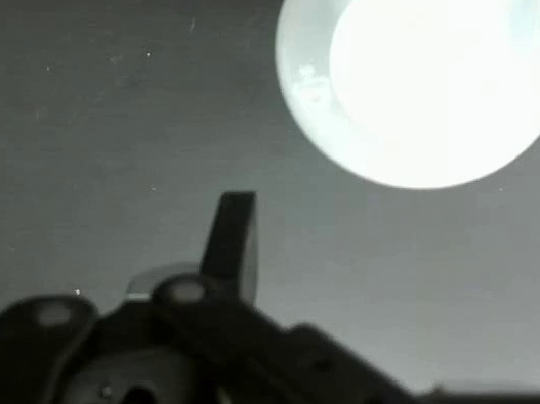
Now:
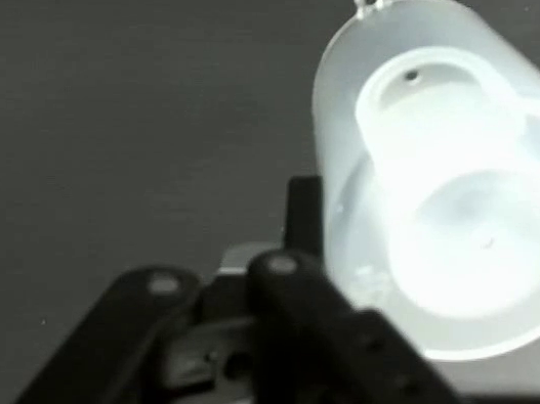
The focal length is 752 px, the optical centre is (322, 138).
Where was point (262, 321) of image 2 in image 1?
on the gripper
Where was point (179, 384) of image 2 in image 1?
on the gripper
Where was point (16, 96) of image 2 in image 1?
out of view
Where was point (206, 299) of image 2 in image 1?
on the gripper
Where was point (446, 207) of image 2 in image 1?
out of view
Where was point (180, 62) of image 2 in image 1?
out of view
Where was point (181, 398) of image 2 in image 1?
on the gripper
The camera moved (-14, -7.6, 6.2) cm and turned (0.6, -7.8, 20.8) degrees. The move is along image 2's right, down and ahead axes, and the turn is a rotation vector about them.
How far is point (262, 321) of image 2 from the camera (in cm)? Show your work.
Same point in image 1: it moves with the camera, so can't triangulate
Depth ≈ 11.4 cm
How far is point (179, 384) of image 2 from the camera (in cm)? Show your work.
Same point in image 1: it moves with the camera, so can't triangulate
Depth ≈ 11.3 cm
